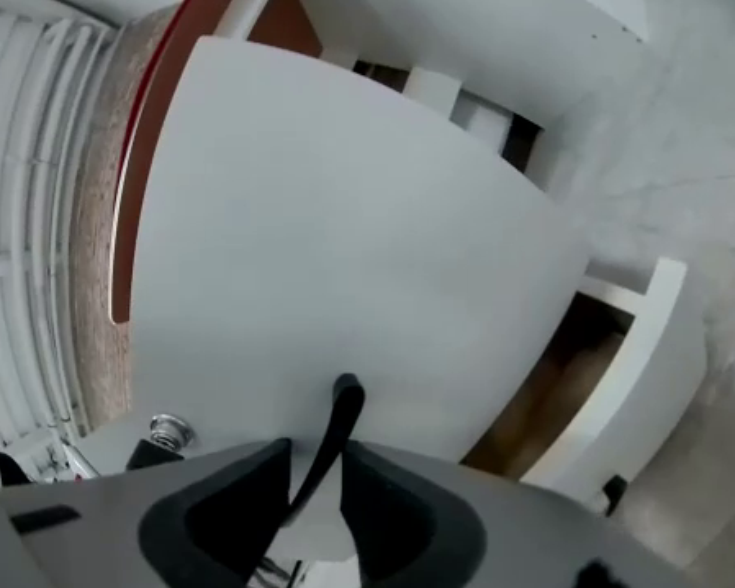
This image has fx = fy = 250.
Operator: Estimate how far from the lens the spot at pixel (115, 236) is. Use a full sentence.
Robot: The distance between the lens and the spot at pixel (115, 236) is 11 inches.
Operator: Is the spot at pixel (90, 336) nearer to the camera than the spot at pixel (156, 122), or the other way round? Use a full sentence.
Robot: Comparing how far the spot at pixel (156, 122) and the spot at pixel (90, 336) are from the camera, the nearer is the spot at pixel (156, 122).
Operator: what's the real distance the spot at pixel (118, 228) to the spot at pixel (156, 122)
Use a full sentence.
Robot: The spot at pixel (118, 228) and the spot at pixel (156, 122) are 8 inches apart.
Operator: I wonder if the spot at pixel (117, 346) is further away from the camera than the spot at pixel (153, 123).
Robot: Yes
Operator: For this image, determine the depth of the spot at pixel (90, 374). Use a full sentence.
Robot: The picture puts the spot at pixel (90, 374) at a depth of 49 inches.
